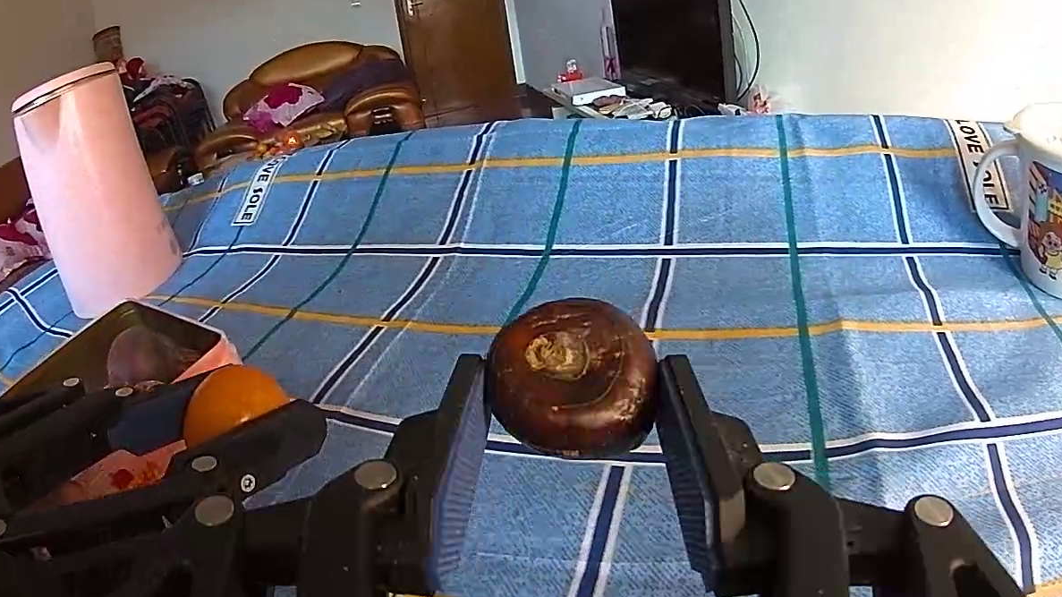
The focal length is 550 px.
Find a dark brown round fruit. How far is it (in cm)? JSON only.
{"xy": [573, 388], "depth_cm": 10.8}
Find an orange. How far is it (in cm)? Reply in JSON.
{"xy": [233, 400], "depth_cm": 13.2}
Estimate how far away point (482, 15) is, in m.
4.25
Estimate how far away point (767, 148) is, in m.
0.37
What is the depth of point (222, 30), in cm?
344.6
